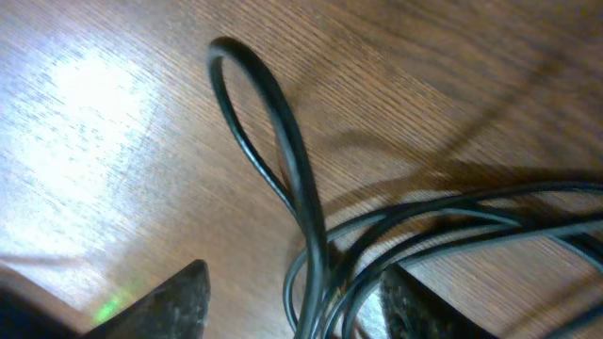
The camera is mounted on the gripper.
Q: Tell me the distance between the point at (x=149, y=253) and the point at (x=448, y=217). In cm, please. Roughly is fine. Write numbers in words.
A: nineteen centimetres
Q: Looking at this photo, is the point at (x=149, y=253) or the point at (x=422, y=206) farther from where the picture was taken?
A: the point at (x=149, y=253)
Q: What's the distance from my viewpoint to the point at (x=237, y=311)? In cm, please. Roughly is fine. Write numbers in words.
A: twenty centimetres
Q: What's the distance to the point at (x=47, y=234) from the camera position? In cm, please. Roughly is fine. Write numbers in words.
A: twenty-two centimetres
Q: The point at (x=109, y=87): less than 30 centimetres from camera?
A: yes
Q: depth of the point at (x=448, y=217)
In cm, please. Roughly is fine. Write numbers in words.
A: fifteen centimetres
Q: What is the depth value of the point at (x=48, y=105)? In cm, please. Roughly is fine. Write numbers in words.
A: eighteen centimetres
